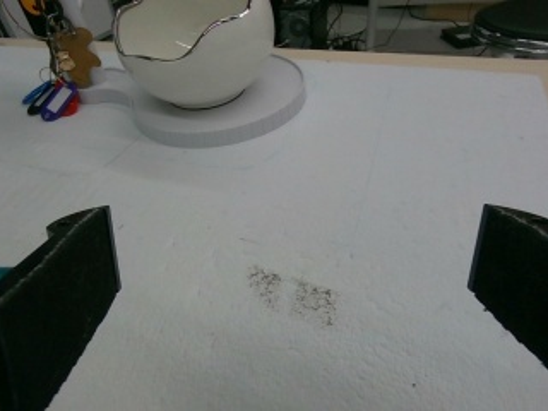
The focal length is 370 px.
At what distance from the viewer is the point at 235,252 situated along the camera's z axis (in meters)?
0.222

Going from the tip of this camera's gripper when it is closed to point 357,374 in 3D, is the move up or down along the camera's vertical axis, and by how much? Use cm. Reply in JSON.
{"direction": "down", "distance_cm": 6.8}

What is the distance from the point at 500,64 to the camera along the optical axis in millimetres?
398

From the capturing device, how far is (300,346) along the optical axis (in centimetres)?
17.6

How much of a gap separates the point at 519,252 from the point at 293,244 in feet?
0.490

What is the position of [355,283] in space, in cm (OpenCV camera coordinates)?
(4.3, 4.1, 20.0)

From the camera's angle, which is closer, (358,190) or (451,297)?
(451,297)

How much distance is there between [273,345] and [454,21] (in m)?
2.440

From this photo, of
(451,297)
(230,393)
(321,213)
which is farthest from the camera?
(321,213)

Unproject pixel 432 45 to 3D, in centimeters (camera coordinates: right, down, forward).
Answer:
(82.5, -83.7, 198.0)

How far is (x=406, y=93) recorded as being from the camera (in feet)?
1.134

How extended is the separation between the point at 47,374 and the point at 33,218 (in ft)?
0.776

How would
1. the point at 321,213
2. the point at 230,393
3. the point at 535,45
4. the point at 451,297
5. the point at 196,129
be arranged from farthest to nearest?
the point at 535,45
the point at 196,129
the point at 321,213
the point at 451,297
the point at 230,393

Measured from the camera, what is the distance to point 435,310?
0.186 m

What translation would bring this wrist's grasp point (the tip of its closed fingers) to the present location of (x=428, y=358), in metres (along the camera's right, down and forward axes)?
(0.066, 0.062, 0.057)

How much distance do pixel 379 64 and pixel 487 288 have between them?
14.53 inches

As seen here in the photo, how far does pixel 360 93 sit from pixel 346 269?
0.205m

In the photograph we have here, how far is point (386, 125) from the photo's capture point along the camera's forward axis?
308 millimetres

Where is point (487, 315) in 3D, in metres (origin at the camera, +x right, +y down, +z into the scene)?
(0.102, 0.053, 0.183)

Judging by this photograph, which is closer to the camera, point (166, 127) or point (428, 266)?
point (428, 266)

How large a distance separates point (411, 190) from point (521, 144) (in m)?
0.099

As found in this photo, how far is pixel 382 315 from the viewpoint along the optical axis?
0.186 m

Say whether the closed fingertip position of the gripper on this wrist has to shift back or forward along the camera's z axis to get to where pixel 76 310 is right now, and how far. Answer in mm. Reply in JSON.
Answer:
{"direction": "back", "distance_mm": 41}

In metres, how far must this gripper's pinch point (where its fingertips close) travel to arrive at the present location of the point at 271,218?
0.128

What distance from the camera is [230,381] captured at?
0.167m

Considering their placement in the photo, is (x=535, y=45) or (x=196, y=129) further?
(x=535, y=45)

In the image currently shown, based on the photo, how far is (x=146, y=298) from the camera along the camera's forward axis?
201mm
